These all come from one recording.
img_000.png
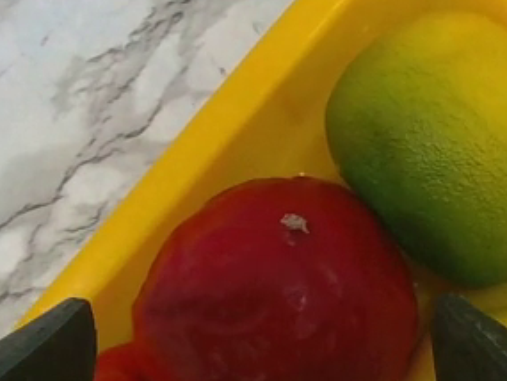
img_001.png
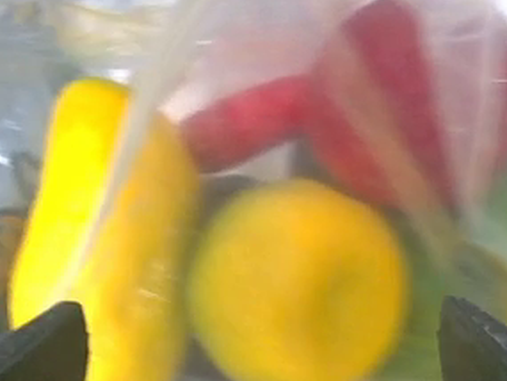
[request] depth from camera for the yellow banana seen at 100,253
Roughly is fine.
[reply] 22 centimeters
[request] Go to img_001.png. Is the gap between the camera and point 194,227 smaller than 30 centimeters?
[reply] yes
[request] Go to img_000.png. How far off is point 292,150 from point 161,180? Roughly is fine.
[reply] 5 centimeters
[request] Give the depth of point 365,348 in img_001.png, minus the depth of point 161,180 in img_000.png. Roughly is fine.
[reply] 5 centimeters
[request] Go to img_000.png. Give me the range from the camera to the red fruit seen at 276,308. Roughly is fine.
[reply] 15 centimeters
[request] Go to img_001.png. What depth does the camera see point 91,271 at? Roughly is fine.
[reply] 22 centimeters
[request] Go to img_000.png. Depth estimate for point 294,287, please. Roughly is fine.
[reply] 15 centimeters
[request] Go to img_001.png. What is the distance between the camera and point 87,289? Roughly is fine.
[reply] 22 centimeters
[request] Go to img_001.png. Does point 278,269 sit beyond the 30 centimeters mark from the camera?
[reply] no
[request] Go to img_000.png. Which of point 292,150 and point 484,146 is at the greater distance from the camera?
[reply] point 292,150
